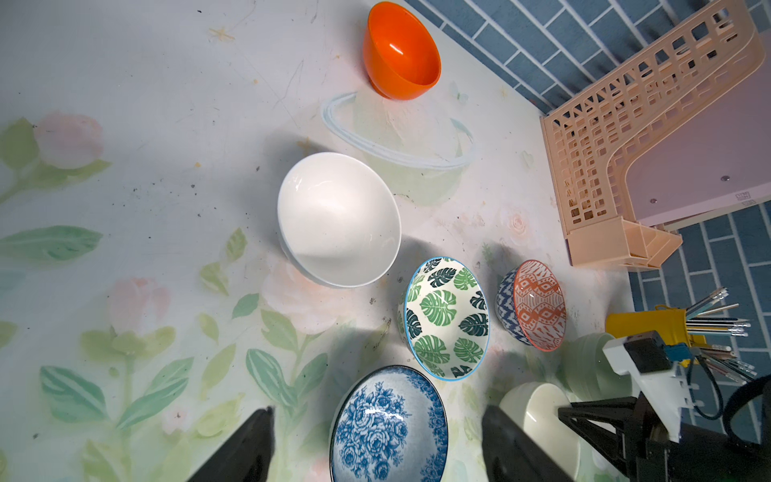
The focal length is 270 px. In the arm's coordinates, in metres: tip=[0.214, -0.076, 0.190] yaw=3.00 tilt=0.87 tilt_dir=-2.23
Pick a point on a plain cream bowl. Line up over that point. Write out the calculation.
Plain cream bowl: at (338, 213)
Where the gripper would land: (278, 363)
Offset right in the image ≈ 0.047 m
Offset up in the image ≈ 0.140 m
Image right, in the arm's axes = (cos(yaw), sin(yaw)) = (cos(3.00), sin(3.00)) = (-0.990, 0.141)
Image up, in the arm's axes = (-sin(yaw), cos(yaw)) = (-0.141, -0.990)
Move = offset right × image right + offset up × image up = 0.047 × (-0.990, 0.141) + 0.140 × (-0.141, -0.990) = (-0.066, -0.132) m
Goal = tip + move = (0.214, -0.076) + (-0.066, -0.132) = (0.148, -0.208) m
Length of the move = √((-0.066)² + (-0.132)²) = 0.148 m
Lined up to begin with (within 0.02 m)? 0.148 ≥ 0.02, so no
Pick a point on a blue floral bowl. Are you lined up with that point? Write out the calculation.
Blue floral bowl: at (389, 430)
Where the gripper would land: (278, 363)
Offset right in the image ≈ 0.111 m
Offset up in the image ≈ -0.066 m
Image right, in the arm's axes = (cos(yaw), sin(yaw)) = (cos(3.00), sin(3.00)) = (-0.990, 0.141)
Image up, in the arm's axes = (-sin(yaw), cos(yaw)) = (-0.141, -0.990)
Move = offset right × image right + offset up × image up = 0.111 × (-0.990, 0.141) + (-0.066) × (-0.141, -0.990) = (-0.101, 0.081) m
Goal = tip + move = (0.214, -0.076) + (-0.101, 0.081) = (0.113, 0.005) m
Length of the move = √((-0.101)² + 0.081²) = 0.129 m
Lined up (within 0.02 m)? 0.129 ≥ 0.02, so no
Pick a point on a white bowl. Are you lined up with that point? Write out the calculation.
White bowl: at (560, 442)
Where the gripper would land: (278, 363)
Offset right in the image ≈ 0.363 m
Offset up in the image ≈ -0.110 m
Image right, in the arm's axes = (cos(yaw), sin(yaw)) = (cos(3.00), sin(3.00)) = (-0.990, 0.141)
Image up, in the arm's axes = (-sin(yaw), cos(yaw)) = (-0.141, -0.990)
Move = offset right × image right + offset up × image up = 0.363 × (-0.990, 0.141) + (-0.110) × (-0.141, -0.990) = (-0.344, 0.160) m
Goal = tip + move = (0.214, -0.076) + (-0.344, 0.160) = (-0.130, 0.084) m
Length of the move = √((-0.344)² + 0.160²) = 0.379 m
Lined up (within 0.02 m)? 0.379 ≥ 0.02, so no
